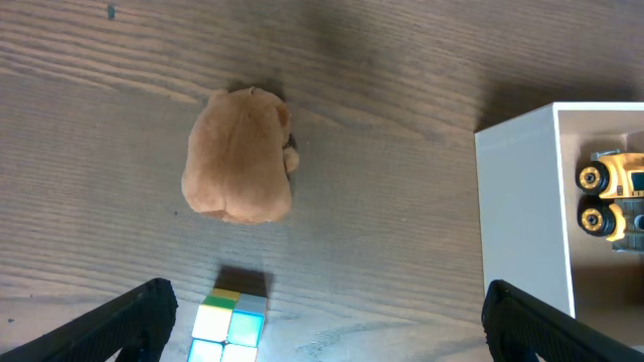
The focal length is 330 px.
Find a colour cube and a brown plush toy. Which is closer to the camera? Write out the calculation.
Colour cube: pixel (228, 323), depth ≈ 25.2 cm
Brown plush toy: pixel (243, 155), depth ≈ 22.8 cm
Comparison: 22.8 < 25.2
Closer: brown plush toy
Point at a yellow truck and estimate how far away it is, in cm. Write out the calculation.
Pixel: (611, 177)
Edge pixels: (610, 152), (610, 240)
Span in pixels = 240 - 152 = 88 px
Physical span ≈ 8.8 cm
Depth = focal length * physical span / span in pixels = 330 * 8.8 / 88 = 33.0 cm
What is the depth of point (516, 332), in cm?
7.8
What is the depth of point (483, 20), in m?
0.352
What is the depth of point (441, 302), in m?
0.323
